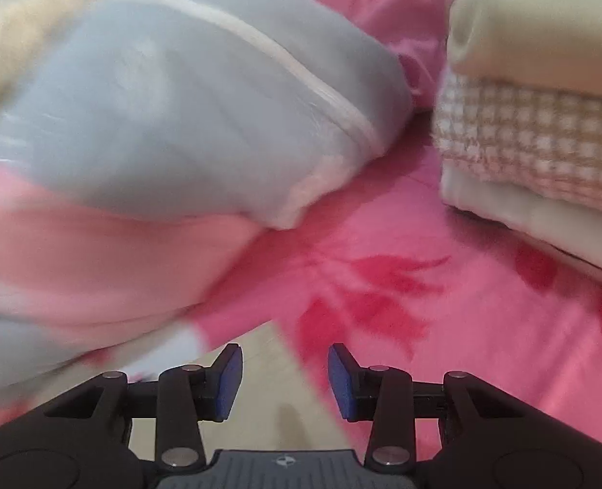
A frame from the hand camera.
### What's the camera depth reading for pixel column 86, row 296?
22.4 centimetres

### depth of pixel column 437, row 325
21.6 centimetres

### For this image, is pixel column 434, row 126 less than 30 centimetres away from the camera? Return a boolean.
true

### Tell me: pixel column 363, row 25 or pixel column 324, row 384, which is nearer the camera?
pixel column 324, row 384

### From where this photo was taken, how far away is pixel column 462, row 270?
24.4 centimetres

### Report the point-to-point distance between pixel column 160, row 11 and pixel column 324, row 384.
26.5 centimetres

